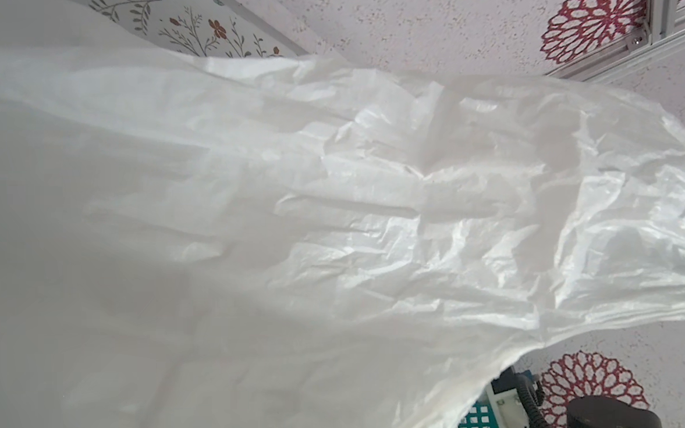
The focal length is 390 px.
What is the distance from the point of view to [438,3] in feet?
1.718

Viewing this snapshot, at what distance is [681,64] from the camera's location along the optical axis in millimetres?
595

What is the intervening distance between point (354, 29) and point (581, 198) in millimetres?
473

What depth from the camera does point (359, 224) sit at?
0.135 meters

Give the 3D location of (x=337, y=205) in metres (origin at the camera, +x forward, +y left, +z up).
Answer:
(0.138, 0.001, 0.002)

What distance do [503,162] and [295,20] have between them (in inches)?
17.47

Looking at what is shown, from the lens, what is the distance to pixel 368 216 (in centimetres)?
13.6

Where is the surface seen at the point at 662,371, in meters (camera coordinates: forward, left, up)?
(0.553, -0.519, -0.240)

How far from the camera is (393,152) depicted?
5.65 inches

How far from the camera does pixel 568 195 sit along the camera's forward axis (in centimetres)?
13.3

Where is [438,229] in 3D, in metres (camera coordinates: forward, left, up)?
(0.136, -0.034, -0.006)

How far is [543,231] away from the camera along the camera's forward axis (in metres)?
0.134

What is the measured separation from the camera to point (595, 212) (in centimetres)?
13.2

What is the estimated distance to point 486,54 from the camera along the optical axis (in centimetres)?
62.2

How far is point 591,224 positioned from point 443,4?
0.472m

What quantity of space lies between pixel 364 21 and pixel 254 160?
1.502 ft
